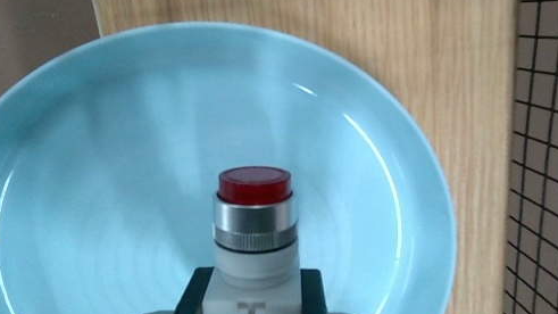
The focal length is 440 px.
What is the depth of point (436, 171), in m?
0.157
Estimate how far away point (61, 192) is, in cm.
15.9
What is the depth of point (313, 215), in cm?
17.5
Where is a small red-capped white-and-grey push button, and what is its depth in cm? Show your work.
Pixel: (253, 200)
Opposite edges: (214, 209), (294, 209)
Size in pixels = 294 - 214 = 80 px
Real size ≈ 2.5 cm
Distance from the camera = focal length * real size / size in pixels = 440 * 2.5 / 80 = 13.8 cm
